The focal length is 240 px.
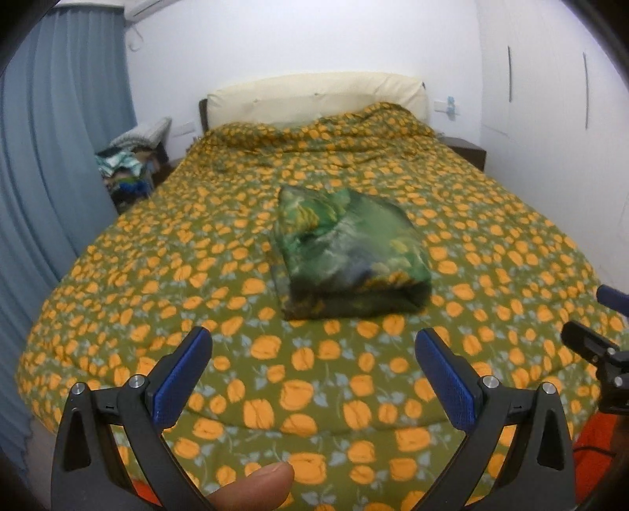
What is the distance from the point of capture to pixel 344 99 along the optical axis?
1433mm

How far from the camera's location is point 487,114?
1.450 meters

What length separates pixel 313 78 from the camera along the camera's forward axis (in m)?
1.406

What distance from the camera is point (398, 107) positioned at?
1375mm

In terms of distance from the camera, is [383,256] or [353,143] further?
[353,143]

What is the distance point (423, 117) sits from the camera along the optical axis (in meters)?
1.525

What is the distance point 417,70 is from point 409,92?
30.5 centimetres

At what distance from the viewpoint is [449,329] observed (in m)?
0.365

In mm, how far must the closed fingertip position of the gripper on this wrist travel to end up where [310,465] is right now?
242

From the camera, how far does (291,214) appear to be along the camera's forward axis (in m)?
0.428

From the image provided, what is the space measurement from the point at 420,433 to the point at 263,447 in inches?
8.33

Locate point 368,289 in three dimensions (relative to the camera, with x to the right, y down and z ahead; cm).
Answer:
(8.7, 4.5, 37.3)

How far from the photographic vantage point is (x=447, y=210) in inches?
26.65

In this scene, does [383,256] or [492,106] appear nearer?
[383,256]

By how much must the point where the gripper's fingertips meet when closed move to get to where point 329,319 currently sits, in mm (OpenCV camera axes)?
(28, 66, 281)

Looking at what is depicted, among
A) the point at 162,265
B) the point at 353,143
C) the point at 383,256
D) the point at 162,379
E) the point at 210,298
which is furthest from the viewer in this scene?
the point at 353,143

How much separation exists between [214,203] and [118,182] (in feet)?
4.517

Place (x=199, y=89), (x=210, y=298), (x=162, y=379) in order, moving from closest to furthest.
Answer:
(x=162, y=379) < (x=210, y=298) < (x=199, y=89)

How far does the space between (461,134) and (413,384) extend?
7.525 ft

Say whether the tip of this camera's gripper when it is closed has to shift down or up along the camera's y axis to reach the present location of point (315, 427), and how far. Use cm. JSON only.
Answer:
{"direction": "down", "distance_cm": 19.1}

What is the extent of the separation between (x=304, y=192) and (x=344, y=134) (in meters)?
1.013

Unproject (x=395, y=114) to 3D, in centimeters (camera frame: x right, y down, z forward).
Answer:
(55.4, -99.1, 134.8)

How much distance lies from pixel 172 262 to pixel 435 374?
2.159 feet

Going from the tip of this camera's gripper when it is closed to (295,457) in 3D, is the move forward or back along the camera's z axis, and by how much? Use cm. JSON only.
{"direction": "forward", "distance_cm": 10.5}

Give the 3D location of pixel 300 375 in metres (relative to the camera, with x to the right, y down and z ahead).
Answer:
(-0.019, 0.172, 0.335)

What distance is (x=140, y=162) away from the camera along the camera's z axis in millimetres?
1518

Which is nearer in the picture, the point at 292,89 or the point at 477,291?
the point at 477,291
